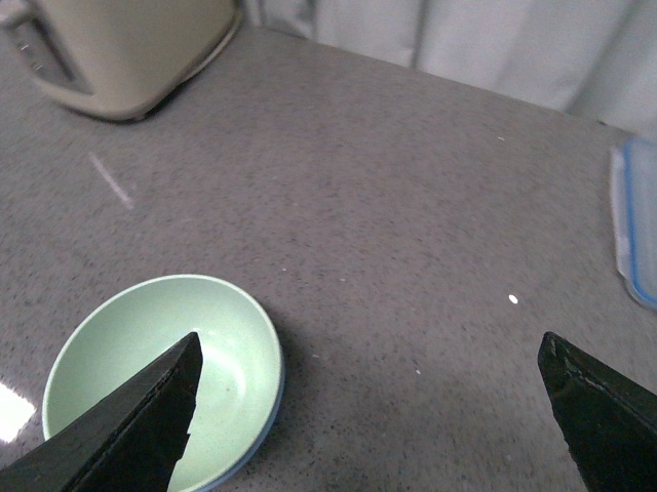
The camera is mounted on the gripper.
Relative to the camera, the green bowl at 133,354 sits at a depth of 11.4 inches.
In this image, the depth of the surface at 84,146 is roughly 17.8 inches.
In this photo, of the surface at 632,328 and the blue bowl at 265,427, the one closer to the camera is the blue bowl at 265,427.
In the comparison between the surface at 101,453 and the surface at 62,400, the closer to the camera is the surface at 101,453.
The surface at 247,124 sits 18.5 inches from the camera.
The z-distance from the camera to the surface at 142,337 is 11.5 inches.
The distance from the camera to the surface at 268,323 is 10.1 inches.
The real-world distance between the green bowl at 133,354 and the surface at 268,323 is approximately 4.3 inches.
